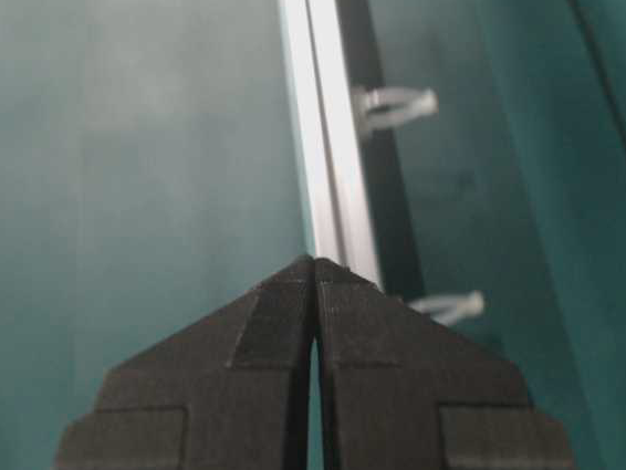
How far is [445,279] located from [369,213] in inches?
2.23

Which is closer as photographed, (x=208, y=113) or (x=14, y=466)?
(x=14, y=466)

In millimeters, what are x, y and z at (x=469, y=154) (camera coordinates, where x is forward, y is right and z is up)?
(419, 91, 47)

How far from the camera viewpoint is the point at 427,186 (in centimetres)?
41.4

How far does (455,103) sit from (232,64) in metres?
0.14

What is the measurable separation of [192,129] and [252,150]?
0.142 ft

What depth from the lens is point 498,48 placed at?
1.464ft

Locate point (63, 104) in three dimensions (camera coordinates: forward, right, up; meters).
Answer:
(0.475, -0.164, 0.086)

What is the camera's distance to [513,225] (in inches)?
15.61

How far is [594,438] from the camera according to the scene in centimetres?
34.6

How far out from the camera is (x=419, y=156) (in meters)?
0.42

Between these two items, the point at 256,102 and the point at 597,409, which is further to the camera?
the point at 256,102

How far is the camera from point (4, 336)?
0.40 metres

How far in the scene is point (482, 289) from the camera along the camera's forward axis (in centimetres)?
38.4

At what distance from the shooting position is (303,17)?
0.42m

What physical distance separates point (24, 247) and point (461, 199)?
0.26m

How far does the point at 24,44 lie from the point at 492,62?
0.32m

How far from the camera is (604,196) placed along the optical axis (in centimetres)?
39.6

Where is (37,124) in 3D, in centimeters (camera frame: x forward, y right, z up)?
(47.0, -18.0, 7.2)

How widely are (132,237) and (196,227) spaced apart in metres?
0.04

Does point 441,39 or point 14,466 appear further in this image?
point 441,39
